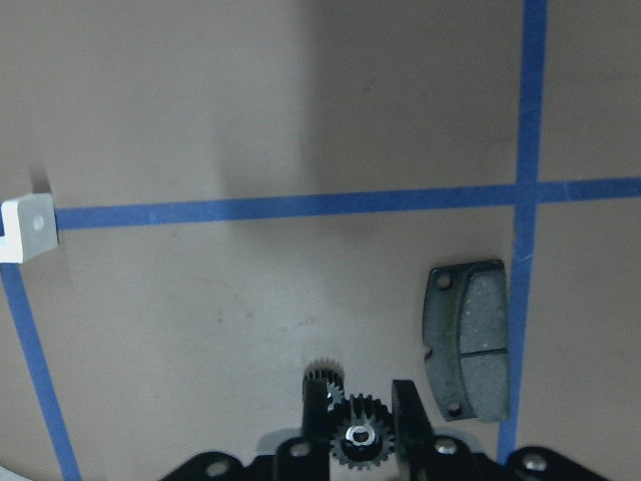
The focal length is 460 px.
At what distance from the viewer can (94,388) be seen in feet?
0.791

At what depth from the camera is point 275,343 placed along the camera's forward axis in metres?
0.235

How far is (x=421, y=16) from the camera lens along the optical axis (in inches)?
7.45

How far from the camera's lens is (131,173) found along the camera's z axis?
20.6cm

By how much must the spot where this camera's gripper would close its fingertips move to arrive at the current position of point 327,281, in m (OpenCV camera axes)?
(-0.011, -0.039, 0.065)

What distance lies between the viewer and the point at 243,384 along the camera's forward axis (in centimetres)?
24.2

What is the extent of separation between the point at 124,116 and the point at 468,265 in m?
0.168

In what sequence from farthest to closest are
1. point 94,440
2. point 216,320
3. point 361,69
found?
point 94,440 > point 216,320 > point 361,69

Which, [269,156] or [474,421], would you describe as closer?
[269,156]

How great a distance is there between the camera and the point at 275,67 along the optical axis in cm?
19.4

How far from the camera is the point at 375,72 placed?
0.195 metres

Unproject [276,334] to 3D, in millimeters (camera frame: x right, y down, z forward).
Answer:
(-23, 46, 234)

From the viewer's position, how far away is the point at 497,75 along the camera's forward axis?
0.197 m

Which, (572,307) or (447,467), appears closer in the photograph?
(447,467)

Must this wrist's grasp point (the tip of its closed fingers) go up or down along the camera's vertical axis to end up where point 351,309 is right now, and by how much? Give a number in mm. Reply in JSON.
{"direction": "up", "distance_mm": 24}

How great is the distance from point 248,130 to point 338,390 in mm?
134

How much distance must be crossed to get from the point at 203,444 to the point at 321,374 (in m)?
0.079

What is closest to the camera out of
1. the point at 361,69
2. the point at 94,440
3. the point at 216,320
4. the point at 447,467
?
the point at 447,467

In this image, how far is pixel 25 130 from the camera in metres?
0.199

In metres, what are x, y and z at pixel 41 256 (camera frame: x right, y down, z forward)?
(-0.132, 0.006, 0.217)

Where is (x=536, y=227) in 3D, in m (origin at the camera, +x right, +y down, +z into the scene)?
(0.101, -0.007, 0.219)

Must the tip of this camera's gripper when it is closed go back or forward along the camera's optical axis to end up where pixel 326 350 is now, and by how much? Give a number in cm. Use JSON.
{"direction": "forward", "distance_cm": 7.7}

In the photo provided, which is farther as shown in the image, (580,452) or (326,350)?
(580,452)

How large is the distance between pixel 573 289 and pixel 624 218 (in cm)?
4.0

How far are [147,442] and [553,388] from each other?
0.221m

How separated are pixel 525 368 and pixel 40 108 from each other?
261 millimetres

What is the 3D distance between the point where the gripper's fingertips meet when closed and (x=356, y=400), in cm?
0.3
